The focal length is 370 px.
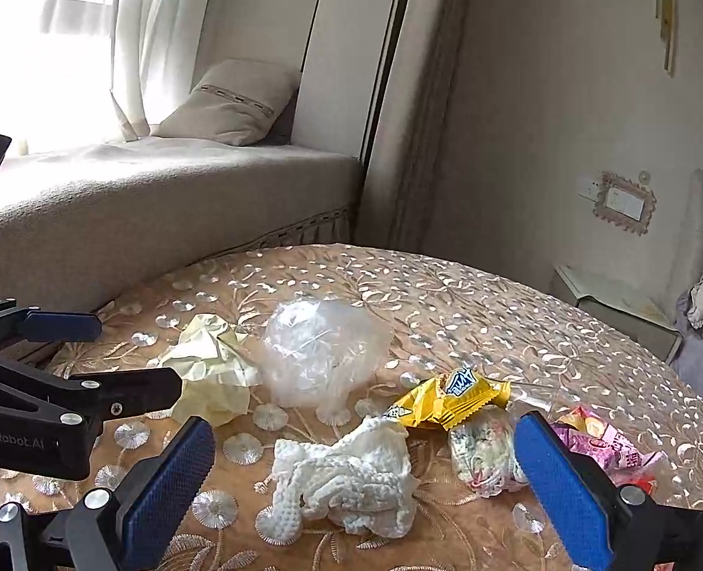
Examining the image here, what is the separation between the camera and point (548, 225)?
129.3cm

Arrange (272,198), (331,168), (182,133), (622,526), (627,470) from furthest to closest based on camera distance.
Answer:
(182,133) → (331,168) → (272,198) → (627,470) → (622,526)

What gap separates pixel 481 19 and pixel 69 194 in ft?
4.765

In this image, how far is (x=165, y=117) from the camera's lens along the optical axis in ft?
3.536

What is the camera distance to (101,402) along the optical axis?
0.101 m

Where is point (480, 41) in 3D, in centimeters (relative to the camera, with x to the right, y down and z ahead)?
(47.2, -94.0, 112.6)

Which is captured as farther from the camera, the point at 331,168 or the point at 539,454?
the point at 331,168

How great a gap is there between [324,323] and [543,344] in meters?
0.312

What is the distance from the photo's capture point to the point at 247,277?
0.427 metres

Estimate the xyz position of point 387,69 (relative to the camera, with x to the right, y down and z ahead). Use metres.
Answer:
(0.096, -0.621, 0.929)

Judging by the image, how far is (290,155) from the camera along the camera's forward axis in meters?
0.719

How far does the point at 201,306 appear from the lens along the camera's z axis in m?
0.346

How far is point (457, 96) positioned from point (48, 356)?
55.80 inches

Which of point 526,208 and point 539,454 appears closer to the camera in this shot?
point 539,454

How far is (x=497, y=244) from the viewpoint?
4.521 ft

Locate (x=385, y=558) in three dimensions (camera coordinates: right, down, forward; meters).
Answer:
(0.016, 0.136, 0.150)

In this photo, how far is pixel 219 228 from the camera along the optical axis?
0.496 metres

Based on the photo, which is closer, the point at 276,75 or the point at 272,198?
the point at 272,198

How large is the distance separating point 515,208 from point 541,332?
1.025 metres

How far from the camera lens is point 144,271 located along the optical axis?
37.4 centimetres

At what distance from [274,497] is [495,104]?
1424mm

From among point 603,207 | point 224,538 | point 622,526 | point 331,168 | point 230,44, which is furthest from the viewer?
point 603,207

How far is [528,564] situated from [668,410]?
1.049 ft
